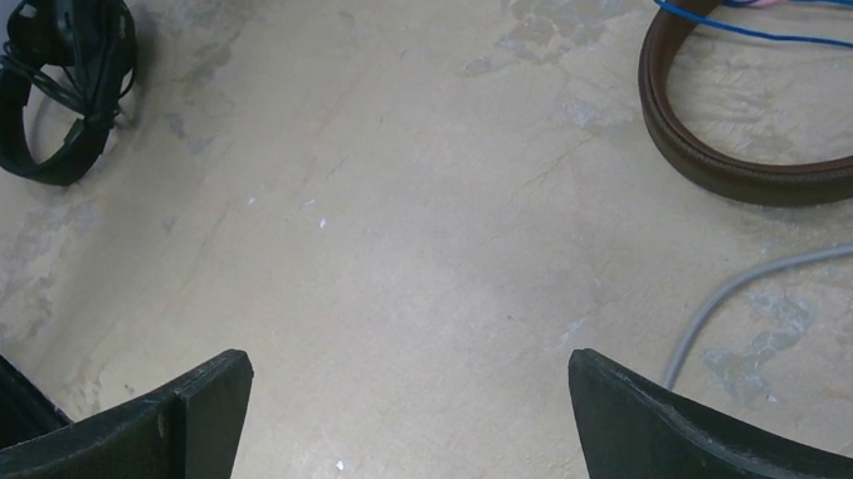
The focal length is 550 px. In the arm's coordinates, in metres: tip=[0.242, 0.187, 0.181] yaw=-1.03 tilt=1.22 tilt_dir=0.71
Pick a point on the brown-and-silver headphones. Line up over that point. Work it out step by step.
Brown-and-silver headphones: pixel (776, 170)
Spot straight below the gripper: (539, 414)
Offset right in the picture ≈ 0.125 m
Offset up in the picture ≈ 0.103 m
Picture right, in the arm's axes = (cos(yaw), sin(yaw)) = (cos(-1.03), sin(-1.03)) = (0.515, -0.857)
Picture up, in the arm's axes = (-sin(yaw), cos(yaw)) = (0.857, 0.515)
Move = offset right × picture right + offset up × picture up = 0.125 × (0.515, -0.857) + 0.103 × (0.857, 0.515) = (0.153, -0.054) m
Goal = tip + move = (0.242, 0.187) + (0.153, -0.054) = (0.395, 0.133) m
Length of the move = √(0.153² + (-0.054)²) = 0.162 m
Lined up before the move (within 0.02 m)? 0.162 ≥ 0.02, so no
